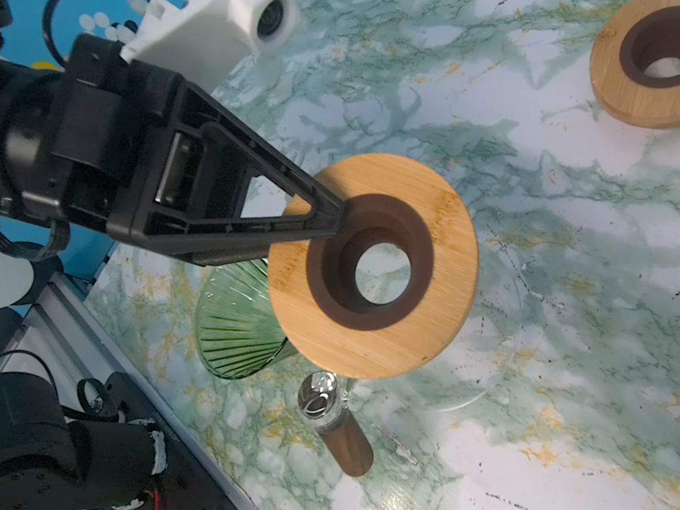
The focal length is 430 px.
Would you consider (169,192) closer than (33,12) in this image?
Yes

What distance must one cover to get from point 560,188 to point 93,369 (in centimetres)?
50.7

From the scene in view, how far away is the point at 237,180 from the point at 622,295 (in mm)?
231

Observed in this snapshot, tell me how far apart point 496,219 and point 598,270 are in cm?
8.4

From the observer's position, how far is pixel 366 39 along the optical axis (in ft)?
1.542

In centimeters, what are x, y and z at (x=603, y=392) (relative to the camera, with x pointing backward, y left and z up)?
(-22.9, -15.9, -7.8)

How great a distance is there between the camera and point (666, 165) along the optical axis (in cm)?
25.2

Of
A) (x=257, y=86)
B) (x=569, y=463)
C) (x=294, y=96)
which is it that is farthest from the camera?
(x=257, y=86)

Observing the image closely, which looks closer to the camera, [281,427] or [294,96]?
[281,427]

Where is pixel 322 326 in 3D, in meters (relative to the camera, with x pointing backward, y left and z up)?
(-0.206, 0.006, -0.032)

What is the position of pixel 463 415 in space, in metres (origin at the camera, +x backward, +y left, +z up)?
(-0.275, -0.084, -0.102)

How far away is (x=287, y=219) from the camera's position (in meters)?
0.205

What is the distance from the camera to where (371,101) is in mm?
434

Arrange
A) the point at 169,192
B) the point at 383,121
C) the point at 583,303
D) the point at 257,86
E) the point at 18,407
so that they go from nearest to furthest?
the point at 169,192 → the point at 583,303 → the point at 18,407 → the point at 383,121 → the point at 257,86

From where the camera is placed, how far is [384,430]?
306 mm

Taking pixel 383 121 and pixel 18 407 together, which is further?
pixel 383 121

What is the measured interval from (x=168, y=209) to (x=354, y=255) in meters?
0.085

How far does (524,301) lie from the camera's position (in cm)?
27.7

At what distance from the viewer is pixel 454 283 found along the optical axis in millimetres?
191

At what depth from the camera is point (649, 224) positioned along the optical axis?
0.805 ft

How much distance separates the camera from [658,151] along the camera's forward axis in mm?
257

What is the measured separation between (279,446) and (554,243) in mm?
259

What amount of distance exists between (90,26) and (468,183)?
1.566 ft
